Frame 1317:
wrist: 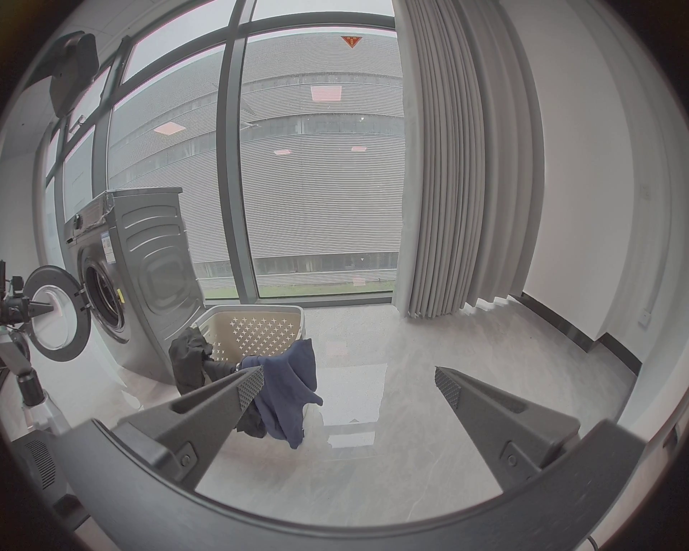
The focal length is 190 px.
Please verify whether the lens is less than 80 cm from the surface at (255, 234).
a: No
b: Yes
a: No
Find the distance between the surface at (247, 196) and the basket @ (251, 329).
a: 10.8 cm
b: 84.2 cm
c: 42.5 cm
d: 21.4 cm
b: 84.2 cm
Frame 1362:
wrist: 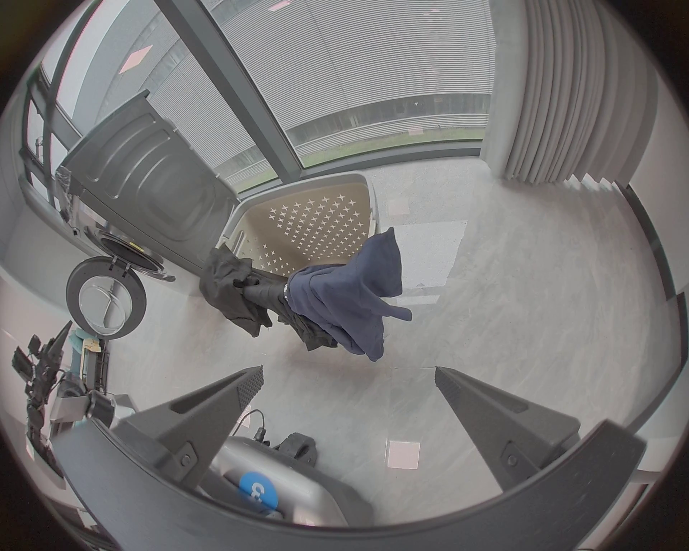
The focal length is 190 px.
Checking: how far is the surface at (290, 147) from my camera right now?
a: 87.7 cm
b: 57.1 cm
a: 87.7 cm
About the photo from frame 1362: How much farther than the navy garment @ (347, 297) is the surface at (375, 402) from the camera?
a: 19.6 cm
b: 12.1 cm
a: 19.6 cm
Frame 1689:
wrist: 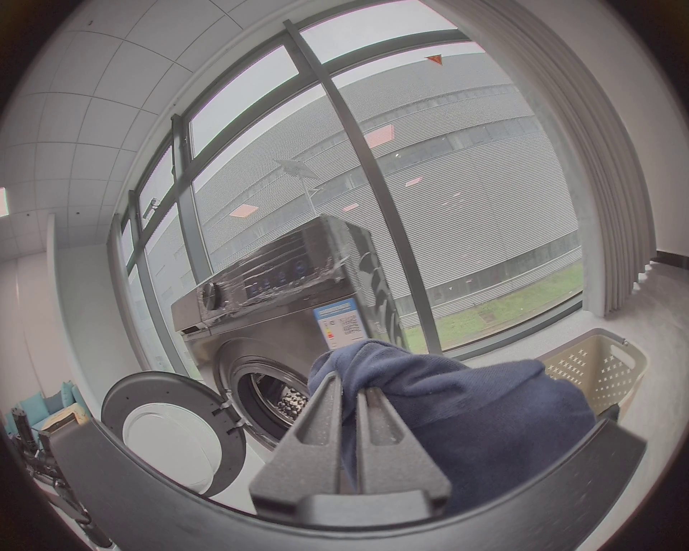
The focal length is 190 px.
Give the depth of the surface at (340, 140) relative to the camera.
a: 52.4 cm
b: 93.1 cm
b: 93.1 cm
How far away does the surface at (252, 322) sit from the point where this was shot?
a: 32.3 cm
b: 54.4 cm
a: 32.3 cm
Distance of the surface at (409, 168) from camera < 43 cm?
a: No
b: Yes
a: No
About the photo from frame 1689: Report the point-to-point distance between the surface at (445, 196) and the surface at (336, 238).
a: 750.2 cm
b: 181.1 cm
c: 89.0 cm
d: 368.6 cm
c: 89.0 cm
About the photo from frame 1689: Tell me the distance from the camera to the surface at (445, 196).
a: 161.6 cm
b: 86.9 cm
b: 86.9 cm
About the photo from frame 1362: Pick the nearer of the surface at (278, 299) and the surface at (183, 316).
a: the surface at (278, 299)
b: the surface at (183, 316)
a: the surface at (278, 299)
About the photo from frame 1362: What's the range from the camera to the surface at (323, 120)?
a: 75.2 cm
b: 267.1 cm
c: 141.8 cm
a: 75.2 cm
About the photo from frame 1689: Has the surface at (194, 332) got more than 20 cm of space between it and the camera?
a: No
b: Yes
b: Yes
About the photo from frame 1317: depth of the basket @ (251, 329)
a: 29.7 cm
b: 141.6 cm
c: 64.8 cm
c: 64.8 cm
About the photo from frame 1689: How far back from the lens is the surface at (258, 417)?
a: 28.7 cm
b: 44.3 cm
b: 44.3 cm
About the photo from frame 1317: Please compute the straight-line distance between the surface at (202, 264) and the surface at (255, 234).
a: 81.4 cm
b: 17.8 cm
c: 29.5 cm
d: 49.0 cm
d: 49.0 cm
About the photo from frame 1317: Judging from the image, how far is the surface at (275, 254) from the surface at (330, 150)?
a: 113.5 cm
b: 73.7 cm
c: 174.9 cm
b: 73.7 cm
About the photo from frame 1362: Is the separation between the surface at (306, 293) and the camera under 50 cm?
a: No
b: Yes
b: Yes
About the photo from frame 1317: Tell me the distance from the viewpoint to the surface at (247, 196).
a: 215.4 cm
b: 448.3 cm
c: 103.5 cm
c: 103.5 cm
